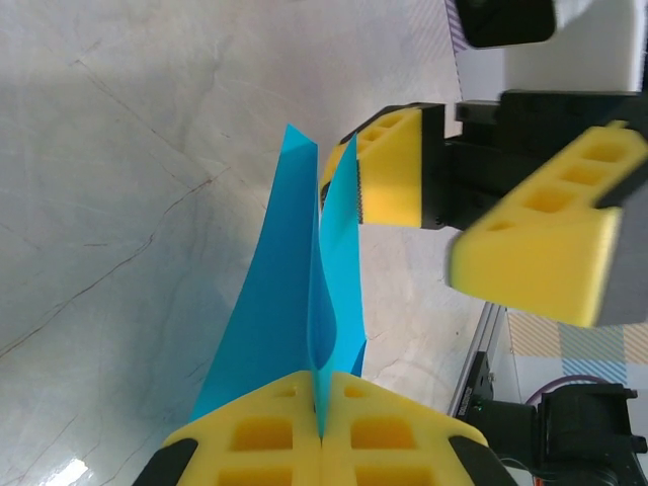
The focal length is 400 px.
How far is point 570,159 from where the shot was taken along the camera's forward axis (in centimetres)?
11.2

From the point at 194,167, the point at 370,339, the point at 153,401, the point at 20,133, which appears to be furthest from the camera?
the point at 370,339

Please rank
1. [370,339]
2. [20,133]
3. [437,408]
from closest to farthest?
[20,133] < [370,339] < [437,408]

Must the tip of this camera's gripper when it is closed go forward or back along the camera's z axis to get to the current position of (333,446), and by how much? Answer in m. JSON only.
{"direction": "back", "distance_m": 0.033}

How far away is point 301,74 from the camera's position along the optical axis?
8.67 inches

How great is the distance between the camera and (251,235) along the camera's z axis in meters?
0.18

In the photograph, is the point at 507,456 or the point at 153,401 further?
the point at 507,456

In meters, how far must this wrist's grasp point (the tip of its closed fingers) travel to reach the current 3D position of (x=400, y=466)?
0.04

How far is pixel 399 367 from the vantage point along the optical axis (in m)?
0.30

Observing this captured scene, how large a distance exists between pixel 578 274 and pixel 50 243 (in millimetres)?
141

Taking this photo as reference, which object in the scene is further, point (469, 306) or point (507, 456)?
point (469, 306)

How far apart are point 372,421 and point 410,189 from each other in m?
0.14

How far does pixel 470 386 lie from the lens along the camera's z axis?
44.1 centimetres

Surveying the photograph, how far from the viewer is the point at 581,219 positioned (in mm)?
94

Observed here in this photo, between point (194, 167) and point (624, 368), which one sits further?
point (624, 368)

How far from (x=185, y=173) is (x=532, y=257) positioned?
12.0cm

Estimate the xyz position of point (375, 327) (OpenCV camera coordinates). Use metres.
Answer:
(0.039, 0.057, 0.271)

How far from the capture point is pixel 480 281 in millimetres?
106

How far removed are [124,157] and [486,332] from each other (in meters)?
0.53

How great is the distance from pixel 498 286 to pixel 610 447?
33.2 centimetres

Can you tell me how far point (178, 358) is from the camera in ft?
0.47

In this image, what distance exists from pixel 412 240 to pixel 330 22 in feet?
0.59

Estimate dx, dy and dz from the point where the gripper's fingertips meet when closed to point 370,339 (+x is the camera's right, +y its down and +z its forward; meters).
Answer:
(0.033, 0.028, 0.171)

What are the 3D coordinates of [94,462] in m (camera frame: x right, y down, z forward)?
(-0.065, 0.064, 0.115)

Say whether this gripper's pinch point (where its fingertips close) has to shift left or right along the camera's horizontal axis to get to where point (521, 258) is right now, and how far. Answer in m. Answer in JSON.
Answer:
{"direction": "right", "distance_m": 0.051}

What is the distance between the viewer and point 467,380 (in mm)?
452

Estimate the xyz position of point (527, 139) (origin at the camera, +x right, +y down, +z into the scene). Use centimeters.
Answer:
(8.4, -4.2, 15.9)
